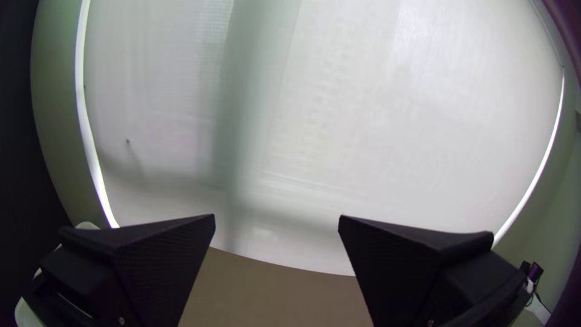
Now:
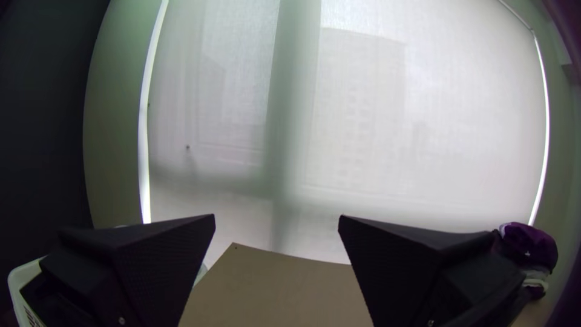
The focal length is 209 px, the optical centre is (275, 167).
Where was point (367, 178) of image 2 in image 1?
[332, 192]
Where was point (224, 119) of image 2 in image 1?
[163, 112]
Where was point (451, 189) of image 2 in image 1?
[423, 210]
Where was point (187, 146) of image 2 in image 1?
[127, 140]
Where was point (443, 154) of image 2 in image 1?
[427, 178]
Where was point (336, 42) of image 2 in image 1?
[327, 15]
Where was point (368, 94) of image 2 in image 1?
[356, 98]
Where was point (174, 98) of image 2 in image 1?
[108, 82]
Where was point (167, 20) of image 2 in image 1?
out of view
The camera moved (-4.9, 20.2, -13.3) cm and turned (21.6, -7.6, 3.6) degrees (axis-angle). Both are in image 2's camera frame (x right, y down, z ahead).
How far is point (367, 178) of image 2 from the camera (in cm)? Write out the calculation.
In image 1: (332, 192)
Lens distortion: too large to triangulate
Depth by eye ≈ 56.7 cm
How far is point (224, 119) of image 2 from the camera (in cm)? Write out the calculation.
In image 1: (163, 112)
Lens distortion: too large to triangulate
Depth by eye ≈ 60.4 cm
